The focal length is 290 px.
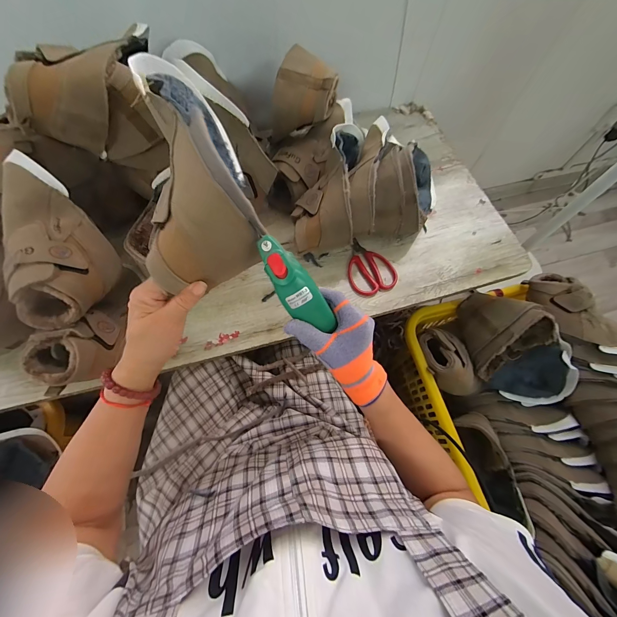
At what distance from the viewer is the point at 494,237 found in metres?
0.687

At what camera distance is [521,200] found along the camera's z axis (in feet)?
4.973

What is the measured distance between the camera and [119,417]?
30.7cm

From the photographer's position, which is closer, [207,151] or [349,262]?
[207,151]

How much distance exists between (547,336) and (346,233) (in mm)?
537

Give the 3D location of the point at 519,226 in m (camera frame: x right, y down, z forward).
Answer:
(1.032, -0.400, 1.416)

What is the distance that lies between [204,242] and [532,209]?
177.6 centimetres

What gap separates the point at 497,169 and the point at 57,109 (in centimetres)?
166.1

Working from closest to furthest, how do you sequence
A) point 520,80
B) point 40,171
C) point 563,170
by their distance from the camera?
point 40,171 < point 520,80 < point 563,170

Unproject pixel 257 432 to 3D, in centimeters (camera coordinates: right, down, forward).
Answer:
(-8.9, 21.6, 50.4)

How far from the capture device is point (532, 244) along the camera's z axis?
1088 millimetres

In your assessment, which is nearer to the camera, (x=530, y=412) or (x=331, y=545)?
(x=331, y=545)

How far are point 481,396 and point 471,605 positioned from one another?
0.687 metres

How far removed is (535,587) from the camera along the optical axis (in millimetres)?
200

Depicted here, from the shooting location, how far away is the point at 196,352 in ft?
1.765

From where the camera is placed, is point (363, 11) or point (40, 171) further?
point (363, 11)

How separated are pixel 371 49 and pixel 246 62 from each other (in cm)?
32.4

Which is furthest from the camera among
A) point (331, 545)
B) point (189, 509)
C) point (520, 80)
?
point (520, 80)

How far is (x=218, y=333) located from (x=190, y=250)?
1.011 ft

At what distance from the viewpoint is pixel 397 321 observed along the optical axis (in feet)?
3.585

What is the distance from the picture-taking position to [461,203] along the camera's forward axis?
0.726 m

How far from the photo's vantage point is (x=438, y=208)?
0.716 m

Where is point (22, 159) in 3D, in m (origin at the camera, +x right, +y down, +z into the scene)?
(-0.421, -0.219, 0.426)
